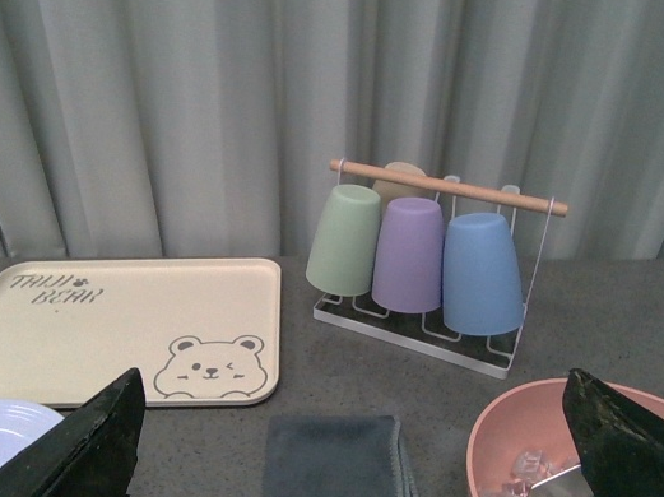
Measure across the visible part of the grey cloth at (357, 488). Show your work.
Real size ≈ 12.3 cm
Edges: (263, 488), (414, 488)
Apparent size = 414 - 263 = 151 px
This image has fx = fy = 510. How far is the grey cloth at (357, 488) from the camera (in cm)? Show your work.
Depth = focal length * real size / apparent size = 510 * 12.3 / 151 = 41.5 cm
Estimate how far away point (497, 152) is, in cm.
68.4
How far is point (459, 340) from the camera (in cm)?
56.6
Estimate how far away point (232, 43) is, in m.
0.606
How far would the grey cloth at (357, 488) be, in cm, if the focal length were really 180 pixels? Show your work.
Depth = focal length * real size / apparent size = 180 * 12.3 / 151 = 14.7 cm
